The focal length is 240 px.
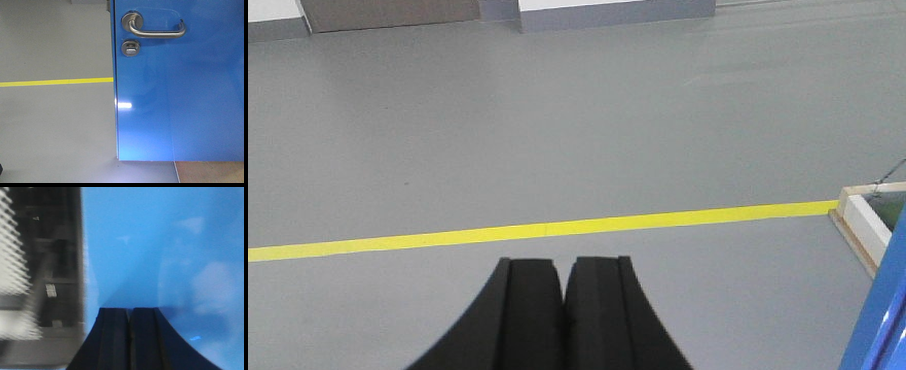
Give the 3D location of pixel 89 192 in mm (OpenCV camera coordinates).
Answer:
(-12, -32, 87)

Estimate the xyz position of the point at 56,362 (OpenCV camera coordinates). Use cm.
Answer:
(-3.8, 4.8, 14.2)

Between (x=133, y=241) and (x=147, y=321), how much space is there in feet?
0.107

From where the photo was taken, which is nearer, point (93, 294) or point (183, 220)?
point (183, 220)

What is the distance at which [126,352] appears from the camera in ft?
0.265

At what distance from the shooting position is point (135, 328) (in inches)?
3.67

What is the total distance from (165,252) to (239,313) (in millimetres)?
50

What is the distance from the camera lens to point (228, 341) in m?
0.125

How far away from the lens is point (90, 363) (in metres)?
0.074

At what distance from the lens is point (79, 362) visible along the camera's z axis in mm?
74

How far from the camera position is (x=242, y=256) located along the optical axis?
0.319 feet

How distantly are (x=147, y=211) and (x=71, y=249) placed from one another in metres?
0.035

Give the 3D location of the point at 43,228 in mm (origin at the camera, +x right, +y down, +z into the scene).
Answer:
(-32, -20, 97)

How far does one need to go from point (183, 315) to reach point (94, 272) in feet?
0.154

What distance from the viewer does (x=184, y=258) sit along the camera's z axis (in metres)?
0.098

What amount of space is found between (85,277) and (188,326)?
0.057m

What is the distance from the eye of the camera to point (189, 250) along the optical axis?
9.7 cm

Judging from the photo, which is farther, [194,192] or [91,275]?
[91,275]

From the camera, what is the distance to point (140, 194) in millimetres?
86

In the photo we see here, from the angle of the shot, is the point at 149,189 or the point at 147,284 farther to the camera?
the point at 147,284
